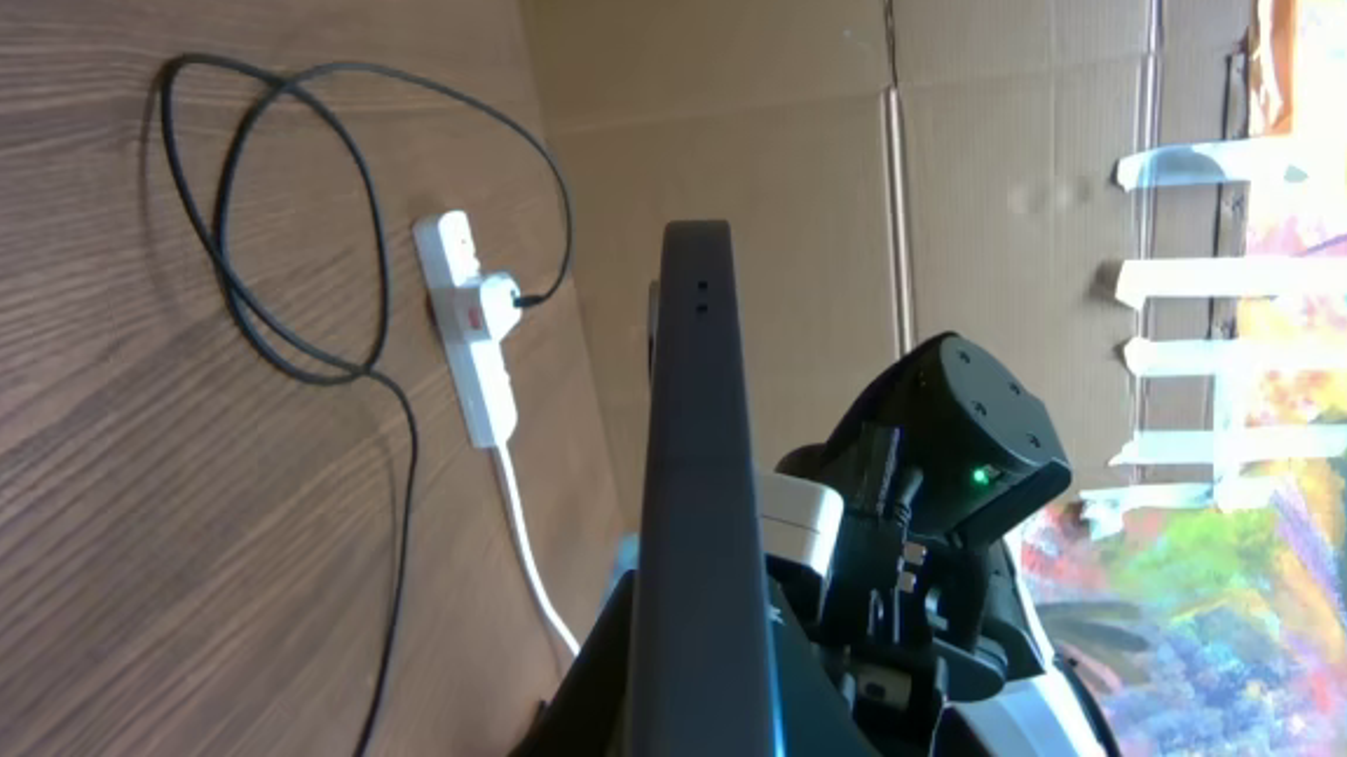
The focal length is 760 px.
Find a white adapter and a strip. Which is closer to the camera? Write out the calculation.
White adapter: pixel (476, 312), depth ≈ 61.3 cm
Strip: pixel (1256, 275), depth ≈ 95.2 cm
Compare the depths: 61.3 < 95.2
Answer: white adapter
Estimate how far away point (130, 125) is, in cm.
35.3
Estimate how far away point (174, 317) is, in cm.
36.6
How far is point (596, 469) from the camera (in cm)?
102.9
